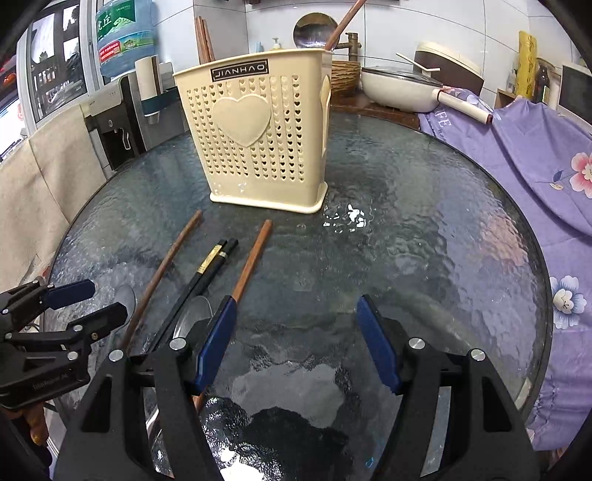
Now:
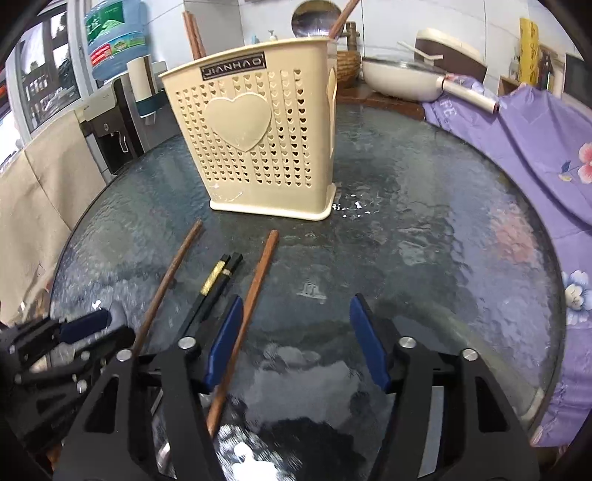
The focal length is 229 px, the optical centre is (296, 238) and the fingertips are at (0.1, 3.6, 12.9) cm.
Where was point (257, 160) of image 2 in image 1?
[256, 155]
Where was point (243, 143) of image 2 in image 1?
[244, 139]
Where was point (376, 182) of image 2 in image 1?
[365, 183]
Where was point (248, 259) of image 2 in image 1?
[243, 246]
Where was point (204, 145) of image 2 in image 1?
[209, 140]
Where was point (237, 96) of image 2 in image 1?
[242, 97]
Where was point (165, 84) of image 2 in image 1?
[176, 83]
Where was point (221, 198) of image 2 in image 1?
[221, 191]
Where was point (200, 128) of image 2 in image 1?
[207, 124]
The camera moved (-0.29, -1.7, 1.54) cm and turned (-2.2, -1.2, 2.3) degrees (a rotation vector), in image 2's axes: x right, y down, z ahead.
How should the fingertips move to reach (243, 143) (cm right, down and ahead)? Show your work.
Same point in image 1: (244, 139)
Lens distortion: too large to triangulate
Estimated depth ≈ 17.0 cm
Right of the camera ≈ -4.3 cm
Down from the camera ≈ -7.7 cm
From the fingertips = (right, down, depth) − fingertips = (-4.3, -7.7, 17.0) − (0.1, 3.6, 12.9) = (-4.4, -11.3, 4.1) cm
If I closed now, would that point be between the fingertips? no
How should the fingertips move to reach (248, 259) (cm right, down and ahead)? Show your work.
Same point in image 1: (243, 246)
Lens distortion: small
Corrected for the turn = (243, 246) rotated by (2.2, 1.2, -2.3) degrees = (248, 239)
Parallax in y = 239 − 259 = -20 px
Pixels from centre = 239 − 238 = 1 px
Depth = (focal length × move down − pixels from centre × move ahead) ÷ parallax = (229 × (-1.7) − 1 × 1.54) ÷ (-20) = (-389.3 − 1.54) ÷ (-20) = -390.84 ÷ (-20) = 19.5 cm
Right of the camera = (x − centre x) × depth ÷ focal length = (248 − 296) × 19.5 ÷ 229 = -4.1 cm
Down from the camera = (y − centre y) × depth ÷ focal length = (259 − 238) × 19.5 ÷ 229 = 1.8 cm
From the fingertips = (right, down, depth) − fingertips = (-4.1, 1.8, 19.5) − (0.1, 3.6, 12.9) = (-4.2, -1.8, 6.6) cm
If I closed now, would that point be between the fingertips? no
